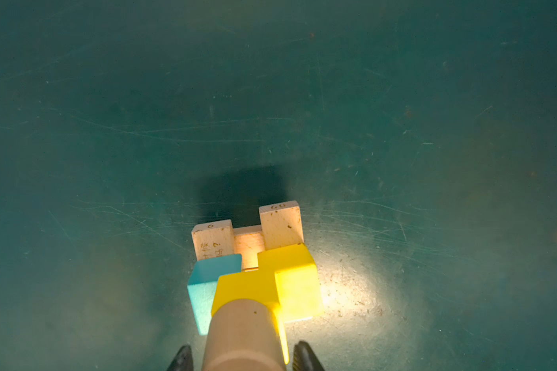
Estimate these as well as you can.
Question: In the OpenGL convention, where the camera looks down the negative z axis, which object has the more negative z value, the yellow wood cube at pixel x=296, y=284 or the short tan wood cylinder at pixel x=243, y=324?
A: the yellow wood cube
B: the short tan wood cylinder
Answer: A

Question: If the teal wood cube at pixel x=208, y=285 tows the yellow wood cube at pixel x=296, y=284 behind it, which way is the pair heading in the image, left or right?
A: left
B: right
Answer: A

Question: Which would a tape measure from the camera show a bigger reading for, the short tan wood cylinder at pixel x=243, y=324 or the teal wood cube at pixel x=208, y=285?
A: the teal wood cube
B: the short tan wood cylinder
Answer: A

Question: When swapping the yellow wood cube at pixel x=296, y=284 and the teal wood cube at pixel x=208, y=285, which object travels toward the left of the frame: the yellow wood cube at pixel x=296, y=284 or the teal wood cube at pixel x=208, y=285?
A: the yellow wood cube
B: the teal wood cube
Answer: A

